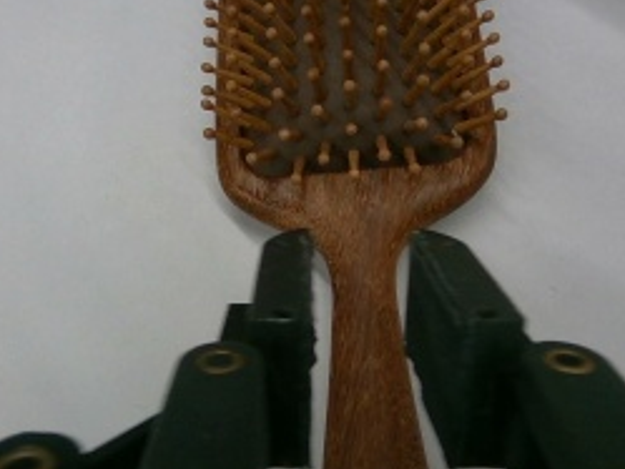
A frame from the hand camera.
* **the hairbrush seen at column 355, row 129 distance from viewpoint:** 155 mm
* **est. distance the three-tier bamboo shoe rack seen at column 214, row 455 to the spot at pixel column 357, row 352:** No three-tier bamboo shoe rack in view
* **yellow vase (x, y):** No yellow vase visible
